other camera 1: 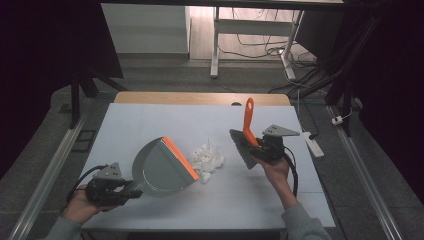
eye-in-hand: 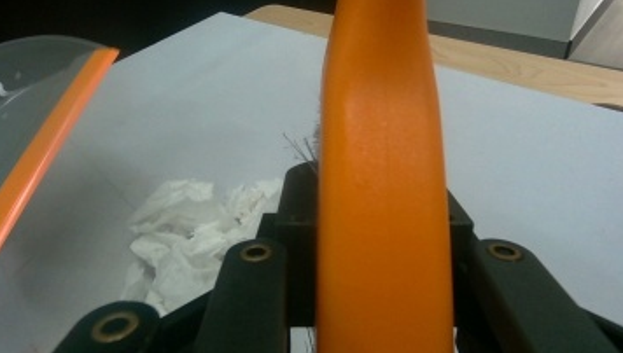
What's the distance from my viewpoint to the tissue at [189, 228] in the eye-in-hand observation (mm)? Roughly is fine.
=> It's 238 mm away.
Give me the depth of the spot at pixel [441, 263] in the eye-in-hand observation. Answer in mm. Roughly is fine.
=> About 69 mm.
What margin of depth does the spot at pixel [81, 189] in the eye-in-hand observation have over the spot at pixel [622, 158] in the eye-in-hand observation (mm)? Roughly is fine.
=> Approximately 85 mm.
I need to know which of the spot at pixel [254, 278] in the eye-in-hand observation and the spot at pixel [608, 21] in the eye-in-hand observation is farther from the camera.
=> The spot at pixel [608, 21] in the eye-in-hand observation is more distant.
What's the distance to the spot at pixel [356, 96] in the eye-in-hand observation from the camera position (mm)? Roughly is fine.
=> I'd estimate 79 mm.
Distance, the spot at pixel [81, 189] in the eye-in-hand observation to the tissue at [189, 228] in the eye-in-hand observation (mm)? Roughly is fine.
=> approx 160 mm
